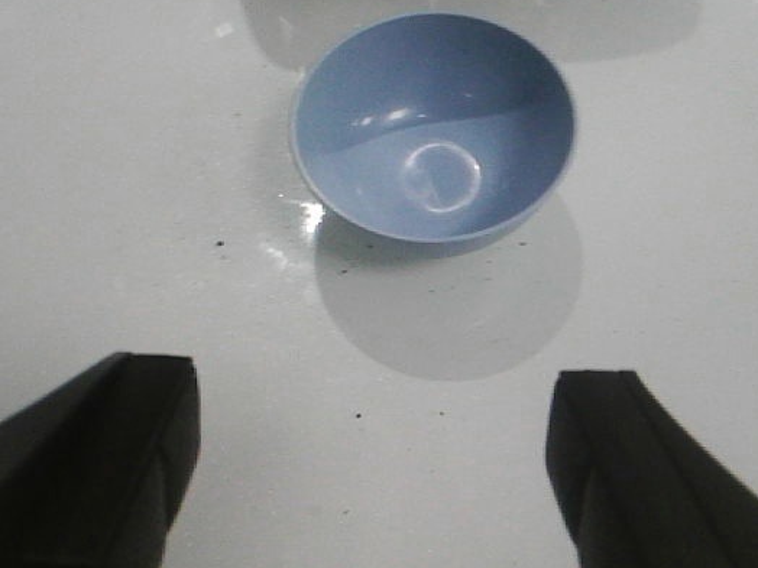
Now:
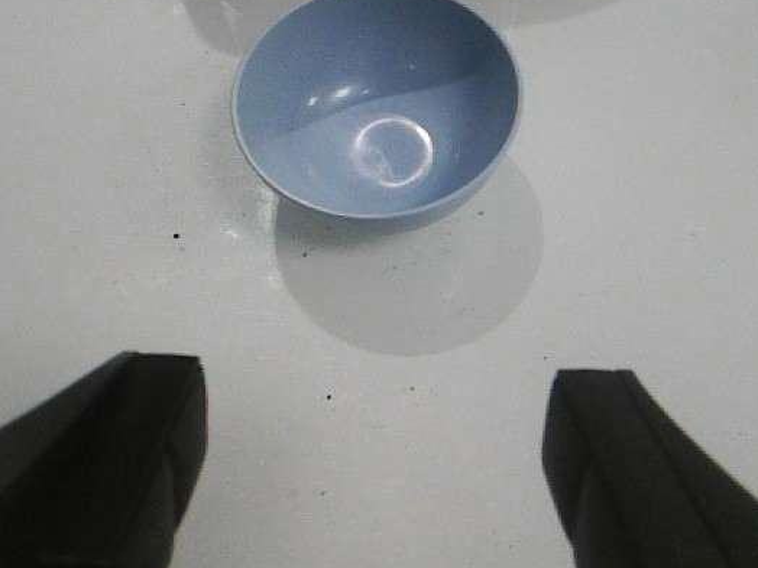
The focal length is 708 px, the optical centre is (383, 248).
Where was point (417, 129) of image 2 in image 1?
[466, 156]
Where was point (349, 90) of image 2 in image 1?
[404, 113]
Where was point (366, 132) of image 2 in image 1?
[416, 155]
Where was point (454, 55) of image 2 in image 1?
[510, 87]
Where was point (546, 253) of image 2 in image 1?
[587, 291]
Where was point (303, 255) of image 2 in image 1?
[342, 271]
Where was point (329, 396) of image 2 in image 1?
[358, 415]
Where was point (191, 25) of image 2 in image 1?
[252, 38]
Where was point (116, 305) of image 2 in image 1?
[155, 305]
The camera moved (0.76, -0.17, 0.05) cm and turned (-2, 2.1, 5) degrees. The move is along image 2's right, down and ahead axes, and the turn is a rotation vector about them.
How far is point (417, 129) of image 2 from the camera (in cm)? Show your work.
Match in image 1: (466, 156)
Lens distortion: small
Without the rotation = (466, 156) rotated by (2, -2.1, -5) degrees = (431, 125)
Shift in x = 431 - 417 = 14 px
Pixels from centre = 431 - 383 = 48 px
Depth = (focal length * move right - pixels from centre * move ahead) / shift = (708 * 0.76 - 48 * 0.05) / 14 = (538.08 - 2.4) / 14 = 535.68 / 14 = 38.3 cm
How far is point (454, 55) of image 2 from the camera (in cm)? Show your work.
Match in image 1: (510, 87)
Lens distortion: small
Without the rotation = (510, 87) rotated by (2, -2.1, -5) degrees = (469, 52)
Shift in x = 469 - 454 = 15 px
Pixels from centre = 469 - 383 = 86 px
Depth = (focal length * move right - pixels from centre * move ahead) / shift = (708 * 0.76 - 86 * 0.05) / 15 = (538.08 - 4.3) / 15 = 533.78 / 15 = 35.6 cm
